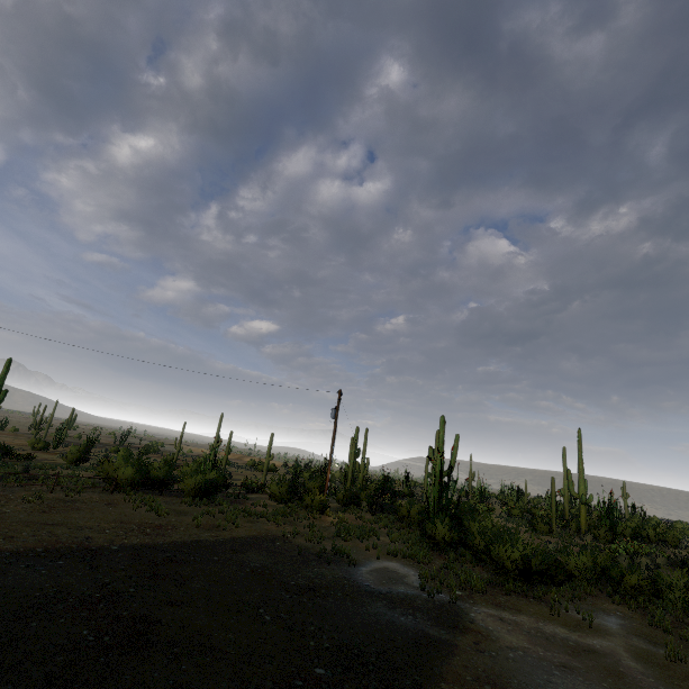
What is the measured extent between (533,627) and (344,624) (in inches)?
228

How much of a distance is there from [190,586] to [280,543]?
256 inches

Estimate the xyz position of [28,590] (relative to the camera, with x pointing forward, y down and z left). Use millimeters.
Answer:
(6975, 4857, 6182)

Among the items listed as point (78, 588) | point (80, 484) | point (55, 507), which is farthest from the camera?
point (80, 484)

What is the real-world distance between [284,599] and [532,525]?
31104 millimetres

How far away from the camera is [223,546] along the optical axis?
1262cm

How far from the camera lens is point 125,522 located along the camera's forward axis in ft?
45.3

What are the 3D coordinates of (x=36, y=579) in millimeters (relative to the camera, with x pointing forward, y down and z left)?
(7496, 4982, 6476)

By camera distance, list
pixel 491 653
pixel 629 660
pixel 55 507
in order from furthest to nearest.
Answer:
pixel 55 507, pixel 629 660, pixel 491 653

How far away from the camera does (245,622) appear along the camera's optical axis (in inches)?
288

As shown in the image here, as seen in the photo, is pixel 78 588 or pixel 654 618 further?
pixel 654 618

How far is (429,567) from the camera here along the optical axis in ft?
48.6

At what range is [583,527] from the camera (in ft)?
107

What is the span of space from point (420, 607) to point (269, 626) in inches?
187

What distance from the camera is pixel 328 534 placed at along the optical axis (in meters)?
17.9

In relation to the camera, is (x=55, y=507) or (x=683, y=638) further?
(x=55, y=507)

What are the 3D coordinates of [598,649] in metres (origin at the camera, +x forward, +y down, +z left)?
(9.20, 7.87, -6.51)

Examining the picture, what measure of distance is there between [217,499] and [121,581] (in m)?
12.8

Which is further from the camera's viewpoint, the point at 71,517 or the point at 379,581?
the point at 71,517

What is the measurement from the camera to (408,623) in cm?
875

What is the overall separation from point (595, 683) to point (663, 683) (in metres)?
1.97

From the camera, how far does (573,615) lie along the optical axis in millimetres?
11598

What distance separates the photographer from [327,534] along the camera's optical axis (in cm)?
1782
